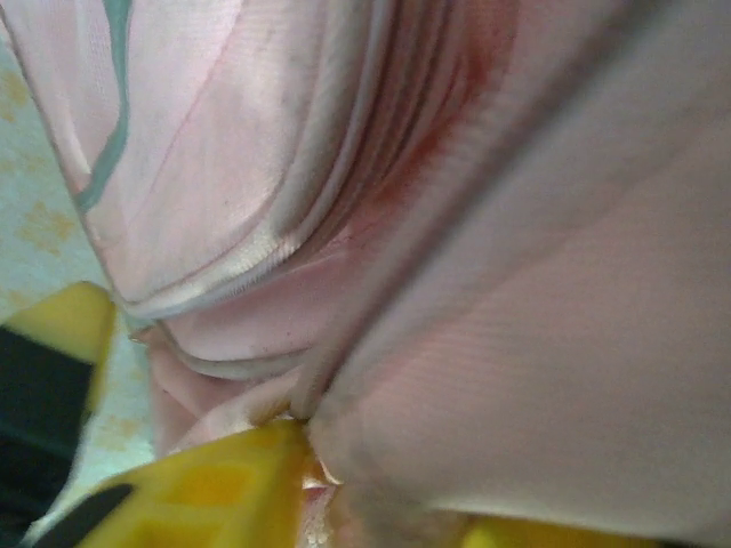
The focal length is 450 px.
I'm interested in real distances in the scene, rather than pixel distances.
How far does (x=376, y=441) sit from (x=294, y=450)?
14 mm

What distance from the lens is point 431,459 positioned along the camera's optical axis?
0.240 feet

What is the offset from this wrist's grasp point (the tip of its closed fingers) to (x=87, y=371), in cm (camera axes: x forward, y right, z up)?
(8.0, -11.1, -0.5)

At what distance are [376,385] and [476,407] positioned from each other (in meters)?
0.017

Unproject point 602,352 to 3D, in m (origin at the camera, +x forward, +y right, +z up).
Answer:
(0.061, 0.032, -0.011)

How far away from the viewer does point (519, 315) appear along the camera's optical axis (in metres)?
0.066

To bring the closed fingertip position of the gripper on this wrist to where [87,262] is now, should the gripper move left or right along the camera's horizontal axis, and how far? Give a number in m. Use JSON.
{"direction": "left", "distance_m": 0.330}

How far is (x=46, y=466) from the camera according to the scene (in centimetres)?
17.0

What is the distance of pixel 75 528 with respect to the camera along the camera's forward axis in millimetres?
55

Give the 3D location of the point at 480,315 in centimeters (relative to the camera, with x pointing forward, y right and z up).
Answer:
(6.9, 1.7, -0.7)

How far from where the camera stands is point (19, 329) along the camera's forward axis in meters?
0.167

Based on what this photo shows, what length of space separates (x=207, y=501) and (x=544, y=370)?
0.183 feet

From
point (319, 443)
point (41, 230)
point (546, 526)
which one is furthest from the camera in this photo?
point (41, 230)

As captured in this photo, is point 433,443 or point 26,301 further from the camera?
point 26,301

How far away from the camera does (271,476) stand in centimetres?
6.7

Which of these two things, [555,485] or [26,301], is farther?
[26,301]

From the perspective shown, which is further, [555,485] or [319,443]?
[319,443]

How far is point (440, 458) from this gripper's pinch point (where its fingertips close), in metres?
0.024

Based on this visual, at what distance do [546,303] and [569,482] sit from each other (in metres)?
0.025

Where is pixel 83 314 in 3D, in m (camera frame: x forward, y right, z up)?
(0.184, -0.119, -0.018)

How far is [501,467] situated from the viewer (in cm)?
6.7

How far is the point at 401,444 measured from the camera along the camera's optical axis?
0.246ft

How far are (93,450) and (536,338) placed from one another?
682mm

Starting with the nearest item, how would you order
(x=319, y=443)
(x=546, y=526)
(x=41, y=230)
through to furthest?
(x=546, y=526) < (x=319, y=443) < (x=41, y=230)

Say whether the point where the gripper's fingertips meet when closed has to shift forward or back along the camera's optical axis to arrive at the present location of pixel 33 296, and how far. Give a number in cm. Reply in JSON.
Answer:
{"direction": "forward", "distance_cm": 39.4}

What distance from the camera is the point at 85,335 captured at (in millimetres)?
179
